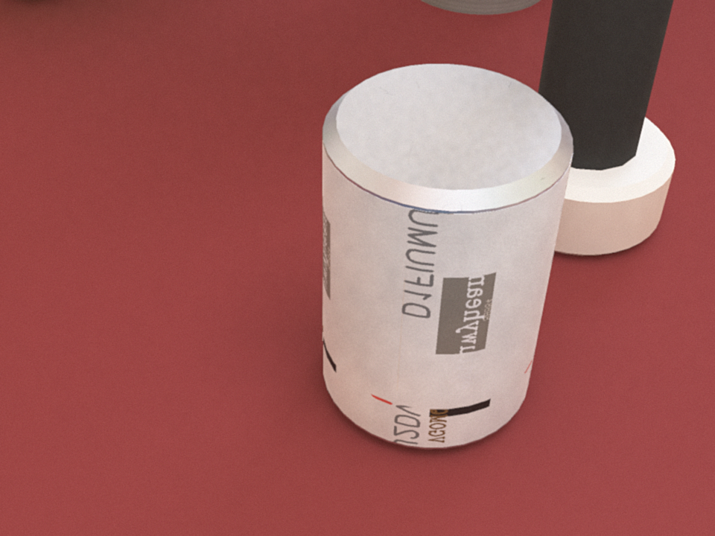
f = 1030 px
Question: Please, the length of the can at [437, 249], in centimeters?
Answer: 12.6cm

Question: Give me the width of the can at [437, 249], please. Measure in centimeters.
Answer: 7.1cm

Question: How far away does the can at [437, 249] sit from the point where this was shot, in centimeters?
Answer: 28.8cm

